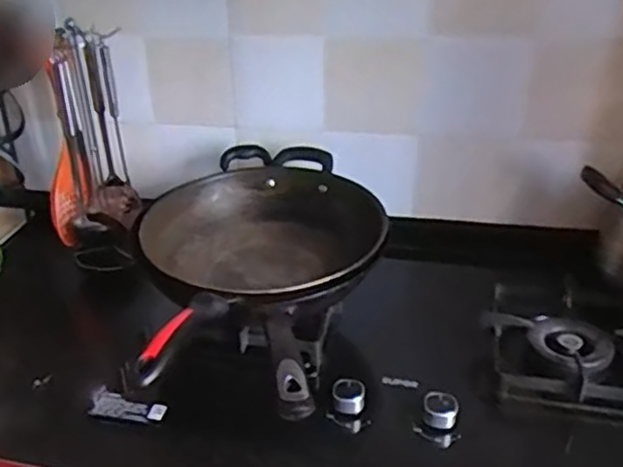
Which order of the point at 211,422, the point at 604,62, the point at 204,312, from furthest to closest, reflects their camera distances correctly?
the point at 604,62 > the point at 211,422 > the point at 204,312

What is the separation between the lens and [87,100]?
1082 mm

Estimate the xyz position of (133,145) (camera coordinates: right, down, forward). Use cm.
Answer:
(-32.7, -16.1, 123.8)

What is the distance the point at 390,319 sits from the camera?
4.249ft

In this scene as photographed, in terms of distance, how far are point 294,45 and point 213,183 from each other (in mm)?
247

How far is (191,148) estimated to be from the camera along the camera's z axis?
1333 mm

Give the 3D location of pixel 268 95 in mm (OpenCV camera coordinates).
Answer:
(-74, -228, 1150)

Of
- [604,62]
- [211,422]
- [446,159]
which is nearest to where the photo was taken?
[211,422]

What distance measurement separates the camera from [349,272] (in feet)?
2.77

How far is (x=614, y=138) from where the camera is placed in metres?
1.09

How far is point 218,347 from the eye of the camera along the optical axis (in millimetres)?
941

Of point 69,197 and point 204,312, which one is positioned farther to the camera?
point 69,197

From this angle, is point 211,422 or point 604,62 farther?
point 604,62

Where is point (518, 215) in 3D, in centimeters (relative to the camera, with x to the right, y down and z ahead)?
(33.9, -2.7, 118.2)

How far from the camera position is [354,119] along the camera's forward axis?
1172 millimetres

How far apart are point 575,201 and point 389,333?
39.0 cm

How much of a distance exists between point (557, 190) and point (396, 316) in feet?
1.15

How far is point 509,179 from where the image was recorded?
3.828ft

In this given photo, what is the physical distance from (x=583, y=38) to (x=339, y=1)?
35.5 cm

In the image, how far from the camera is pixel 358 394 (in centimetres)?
84.4

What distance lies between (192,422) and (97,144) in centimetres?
50.6

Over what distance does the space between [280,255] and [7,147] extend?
0.60 m

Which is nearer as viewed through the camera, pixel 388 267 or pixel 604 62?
pixel 604 62
